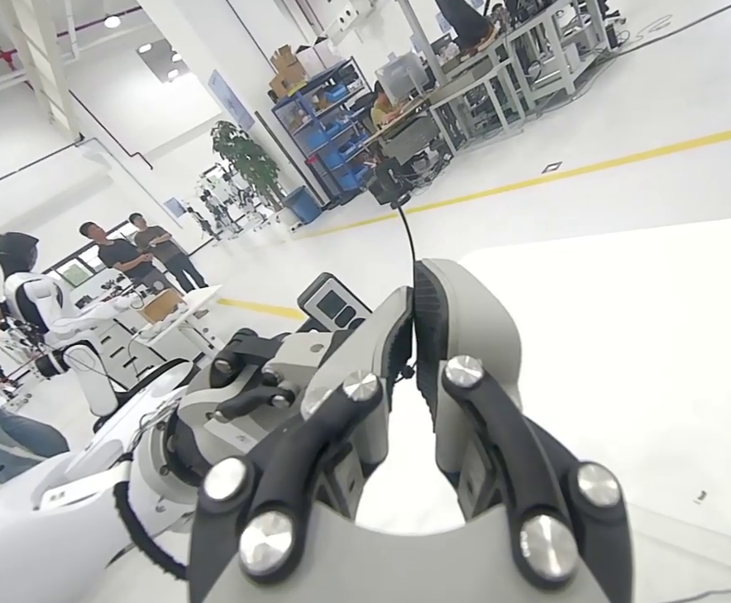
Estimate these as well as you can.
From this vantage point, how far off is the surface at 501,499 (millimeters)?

Roughly 67 mm.

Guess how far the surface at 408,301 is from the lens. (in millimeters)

It's roughly 116 mm from the lens.

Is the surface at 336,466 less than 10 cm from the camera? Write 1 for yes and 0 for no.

1

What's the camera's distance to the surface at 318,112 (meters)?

I'd estimate 4.773 m.

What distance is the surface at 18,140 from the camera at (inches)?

The camera is 239.0 in from the surface at 18,140.

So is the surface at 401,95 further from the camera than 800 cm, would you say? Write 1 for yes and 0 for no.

0

